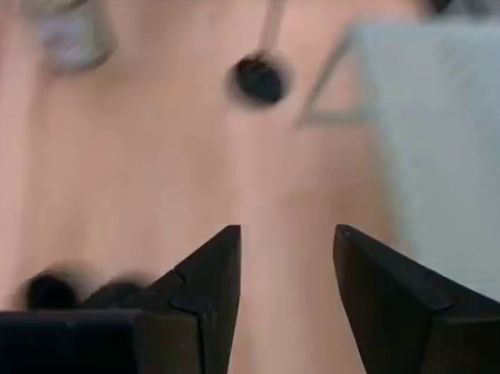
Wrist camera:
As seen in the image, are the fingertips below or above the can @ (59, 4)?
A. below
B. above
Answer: A. below
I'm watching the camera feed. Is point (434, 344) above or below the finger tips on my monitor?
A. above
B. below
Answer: B. below
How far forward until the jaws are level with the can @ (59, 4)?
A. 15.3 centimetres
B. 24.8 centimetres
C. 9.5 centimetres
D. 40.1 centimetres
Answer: B. 24.8 centimetres
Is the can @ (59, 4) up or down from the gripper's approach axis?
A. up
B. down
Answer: A. up
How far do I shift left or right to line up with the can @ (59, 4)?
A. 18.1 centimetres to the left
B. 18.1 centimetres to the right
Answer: A. 18.1 centimetres to the left
